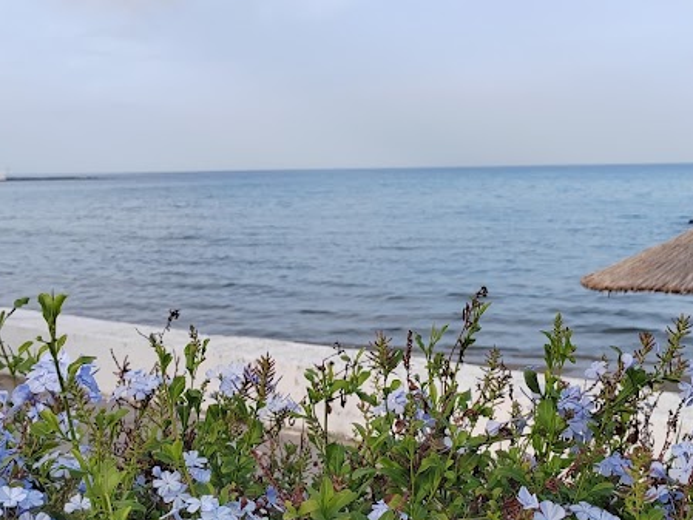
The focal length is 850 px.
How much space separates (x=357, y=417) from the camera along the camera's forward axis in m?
4.71

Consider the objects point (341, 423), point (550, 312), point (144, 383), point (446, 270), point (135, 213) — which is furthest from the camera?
point (135, 213)

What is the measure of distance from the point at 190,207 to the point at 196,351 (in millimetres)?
64089

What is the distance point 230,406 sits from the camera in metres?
1.71

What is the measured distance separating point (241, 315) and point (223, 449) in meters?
16.7

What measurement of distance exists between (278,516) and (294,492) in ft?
0.16

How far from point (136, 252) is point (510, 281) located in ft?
47.3

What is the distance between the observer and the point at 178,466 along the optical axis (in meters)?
1.44

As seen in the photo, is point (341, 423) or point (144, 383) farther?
point (341, 423)

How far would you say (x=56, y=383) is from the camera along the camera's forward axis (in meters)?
1.73

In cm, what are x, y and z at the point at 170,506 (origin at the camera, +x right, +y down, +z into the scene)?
(-31, 43, 149)

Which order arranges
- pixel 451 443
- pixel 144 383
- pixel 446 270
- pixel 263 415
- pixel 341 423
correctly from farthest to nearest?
pixel 446 270
pixel 341 423
pixel 263 415
pixel 144 383
pixel 451 443

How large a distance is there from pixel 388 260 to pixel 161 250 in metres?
8.63

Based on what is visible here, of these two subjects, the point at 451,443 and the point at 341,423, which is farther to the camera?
the point at 341,423

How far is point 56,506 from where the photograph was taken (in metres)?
1.55

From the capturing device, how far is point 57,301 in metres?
1.37

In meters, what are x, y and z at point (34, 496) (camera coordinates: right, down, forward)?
(-0.50, 0.38, 1.38)

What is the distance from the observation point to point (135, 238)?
3778cm

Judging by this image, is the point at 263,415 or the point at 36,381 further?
the point at 263,415

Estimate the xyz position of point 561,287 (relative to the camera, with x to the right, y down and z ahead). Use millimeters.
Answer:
(5745, 751, 22419)

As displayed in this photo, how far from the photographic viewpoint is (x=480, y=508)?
1416 mm

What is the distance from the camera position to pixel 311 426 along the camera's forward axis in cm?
172

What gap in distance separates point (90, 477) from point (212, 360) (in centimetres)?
400
